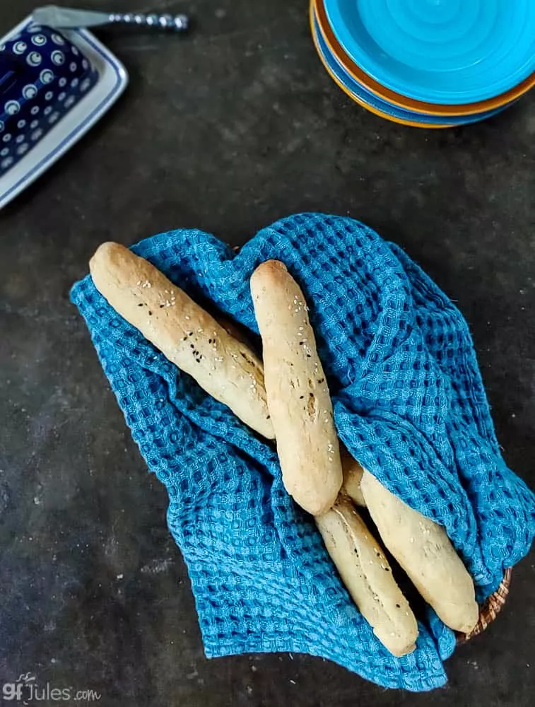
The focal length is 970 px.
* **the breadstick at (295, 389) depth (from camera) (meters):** 0.73
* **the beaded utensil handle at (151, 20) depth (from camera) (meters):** 0.90
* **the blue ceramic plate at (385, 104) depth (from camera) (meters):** 0.82
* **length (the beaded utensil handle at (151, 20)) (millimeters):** 73
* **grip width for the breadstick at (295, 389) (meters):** 0.04
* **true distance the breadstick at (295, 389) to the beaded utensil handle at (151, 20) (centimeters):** 39
